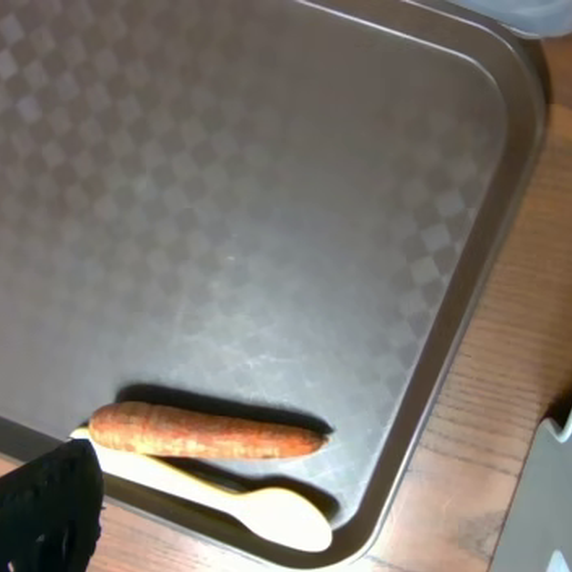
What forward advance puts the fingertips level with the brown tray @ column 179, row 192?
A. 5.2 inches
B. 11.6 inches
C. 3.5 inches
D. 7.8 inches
D
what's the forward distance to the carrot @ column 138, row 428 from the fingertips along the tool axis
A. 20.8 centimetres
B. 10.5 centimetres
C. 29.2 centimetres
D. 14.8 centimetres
D
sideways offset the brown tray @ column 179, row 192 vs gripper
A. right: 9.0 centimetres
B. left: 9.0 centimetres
B
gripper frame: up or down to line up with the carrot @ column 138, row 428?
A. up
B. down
B
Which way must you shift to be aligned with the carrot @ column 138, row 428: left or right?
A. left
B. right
A
